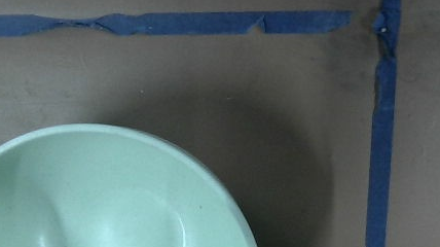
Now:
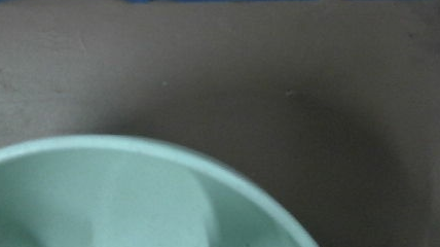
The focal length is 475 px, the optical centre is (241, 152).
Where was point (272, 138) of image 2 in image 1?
[218, 130]
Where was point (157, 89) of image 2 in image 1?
[136, 95]
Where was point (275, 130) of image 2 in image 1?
[219, 124]
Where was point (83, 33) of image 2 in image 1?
[85, 56]
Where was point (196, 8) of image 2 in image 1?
[163, 39]
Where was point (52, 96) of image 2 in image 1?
[63, 100]
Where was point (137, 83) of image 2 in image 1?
[122, 91]
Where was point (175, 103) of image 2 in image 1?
[149, 105]
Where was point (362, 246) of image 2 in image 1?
[285, 210]
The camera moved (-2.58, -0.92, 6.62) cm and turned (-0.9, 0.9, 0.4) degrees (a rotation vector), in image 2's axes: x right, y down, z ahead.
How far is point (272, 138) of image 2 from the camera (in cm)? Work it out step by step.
In image 1: (218, 130)
Lens distortion: small
With the camera's turn undone = (218, 130) rotated by (0.9, -0.9, -0.4) degrees = (210, 123)
Shift in x = 210 − 272 = -62 px
Pixels from centre = 210 − 241 = -31 px
Depth = (focal length × move right − pixels from centre × move ahead) / shift = (475 × (-2.58) − (-31) × 6.62) / (-62) = (-1225.5 − (-205.22)) / (-62) = -1020.28 / (-62) = 16.5 cm
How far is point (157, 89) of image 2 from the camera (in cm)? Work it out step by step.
In image 1: (136, 95)
Lens distortion: small
With the camera's turn undone = (136, 95) rotated by (0.9, -0.9, -0.4) degrees = (128, 88)
Shift in x = 128 − 157 = -29 px
Pixels from centre = 128 − 241 = -113 px
Depth = (focal length × move right − pixels from centre × move ahead) / shift = (475 × (-2.58) − (-113) × 6.62) / (-29) = (-1225.5 − (-748.06)) / (-29) = -477.44 / (-29) = 16.5 cm
